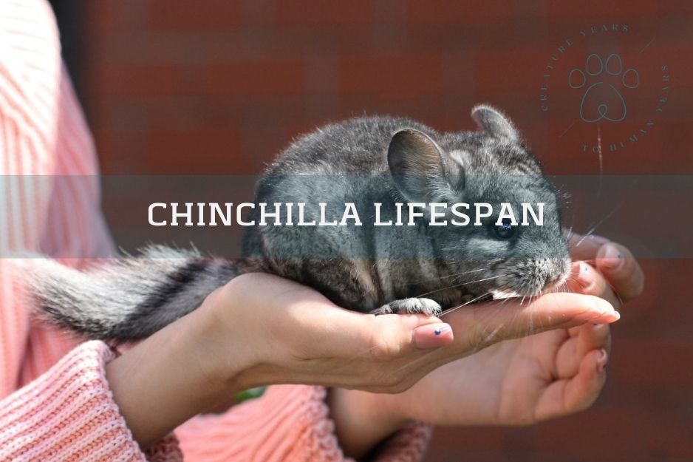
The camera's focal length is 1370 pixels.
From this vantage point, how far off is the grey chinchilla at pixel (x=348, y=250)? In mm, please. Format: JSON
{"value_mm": 625}
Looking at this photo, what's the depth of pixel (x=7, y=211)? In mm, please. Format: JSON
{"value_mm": 719}
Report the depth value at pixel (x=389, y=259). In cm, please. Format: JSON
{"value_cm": 62.5}
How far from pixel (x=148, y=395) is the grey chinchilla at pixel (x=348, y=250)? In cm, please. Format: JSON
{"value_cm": 11.2}
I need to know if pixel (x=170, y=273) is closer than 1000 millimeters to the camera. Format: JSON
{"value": true}
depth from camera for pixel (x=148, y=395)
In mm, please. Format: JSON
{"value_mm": 626}
